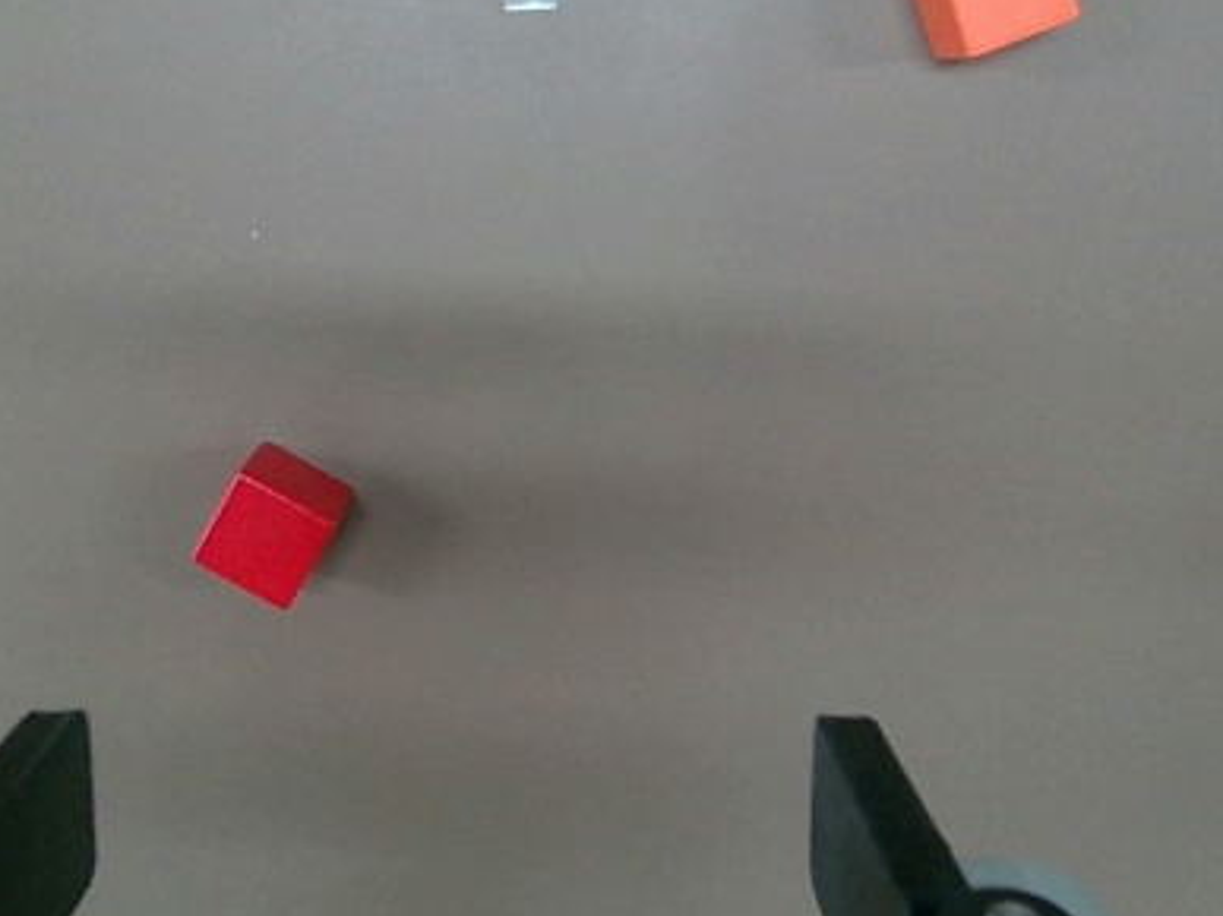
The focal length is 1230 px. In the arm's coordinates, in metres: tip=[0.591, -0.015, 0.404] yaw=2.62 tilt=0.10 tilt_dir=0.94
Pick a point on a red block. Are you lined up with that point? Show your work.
Red block: at (276, 522)
Where the gripper would land: (521, 258)
Gap right in the picture ≈ -0.108 m
Gap up in the picture ≈ -0.108 m
Picture right, in the arm's axes = (cos(yaw), sin(yaw)) = (cos(2.62), sin(2.62)) = (-0.867, 0.498)
Picture up, in the arm's axes = (-sin(yaw), cos(yaw)) = (-0.498, -0.867)
Move = gap right · picture right + gap up · picture up = -0.108 · (-0.867, 0.498) + (-0.108) · (-0.498, -0.867) = (0.147, 0.040) m
Target = tip + move = (0.591, -0.015) + (0.147, 0.040) = (0.738, 0.025) m
Distance to move = √(0.147² + 0.040²) = 0.152 m
Lined up (within 0.02 m)? 0.152 ≥ 0.02, so no
